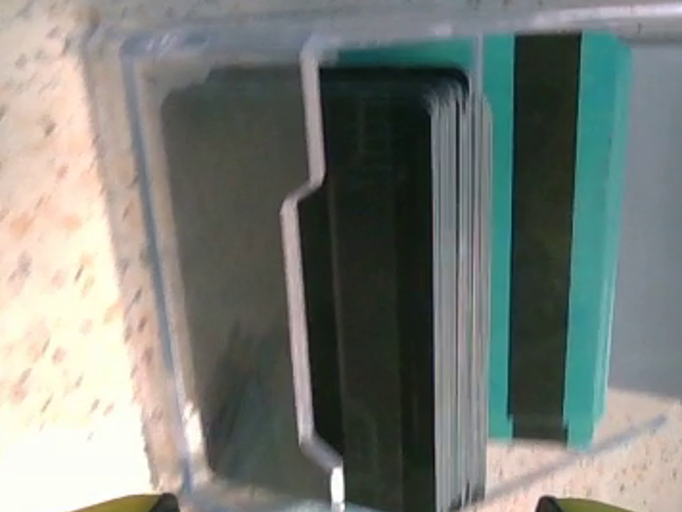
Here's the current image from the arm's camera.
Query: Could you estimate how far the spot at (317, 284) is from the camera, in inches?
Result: 5.3 inches
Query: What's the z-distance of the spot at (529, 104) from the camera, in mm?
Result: 147 millimetres
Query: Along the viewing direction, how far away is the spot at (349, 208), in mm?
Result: 129 millimetres
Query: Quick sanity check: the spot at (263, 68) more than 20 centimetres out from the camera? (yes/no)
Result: no
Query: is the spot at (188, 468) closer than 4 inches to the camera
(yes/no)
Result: no
